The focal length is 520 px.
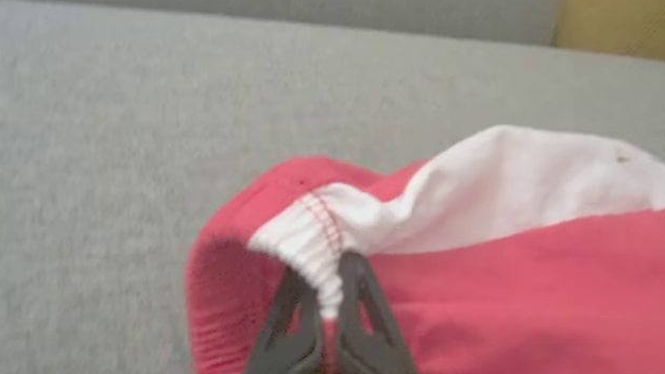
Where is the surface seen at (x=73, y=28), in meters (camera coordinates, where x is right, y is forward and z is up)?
(-0.098, 0.199, 0.060)

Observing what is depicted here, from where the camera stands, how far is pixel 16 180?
0.469ft

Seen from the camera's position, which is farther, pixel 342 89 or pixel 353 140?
pixel 342 89

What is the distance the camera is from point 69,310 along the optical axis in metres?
0.123

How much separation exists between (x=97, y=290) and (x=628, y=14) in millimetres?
521

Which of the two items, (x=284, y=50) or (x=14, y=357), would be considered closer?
(x=14, y=357)

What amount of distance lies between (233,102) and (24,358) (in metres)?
0.108

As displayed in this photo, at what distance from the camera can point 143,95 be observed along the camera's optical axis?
0.181 m

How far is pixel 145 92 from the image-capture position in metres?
0.182

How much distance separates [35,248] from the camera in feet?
0.430

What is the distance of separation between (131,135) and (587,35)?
0.490m

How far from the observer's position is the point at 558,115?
0.809 feet

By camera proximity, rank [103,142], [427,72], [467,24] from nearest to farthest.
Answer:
[103,142] < [427,72] < [467,24]

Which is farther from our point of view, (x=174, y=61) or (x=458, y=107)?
(x=458, y=107)

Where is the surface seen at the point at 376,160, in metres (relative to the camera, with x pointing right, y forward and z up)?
(0.016, 0.187, 0.009)

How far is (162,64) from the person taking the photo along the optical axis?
19.6 centimetres

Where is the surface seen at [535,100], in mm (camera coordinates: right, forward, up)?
(97, 251, 41)

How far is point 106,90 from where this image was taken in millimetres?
177

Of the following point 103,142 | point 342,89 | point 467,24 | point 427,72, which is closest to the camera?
point 103,142

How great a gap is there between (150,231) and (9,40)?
0.098 m

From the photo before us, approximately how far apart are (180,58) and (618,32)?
1.475 ft

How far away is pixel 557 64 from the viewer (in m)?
0.295

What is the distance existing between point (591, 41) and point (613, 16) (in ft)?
0.096
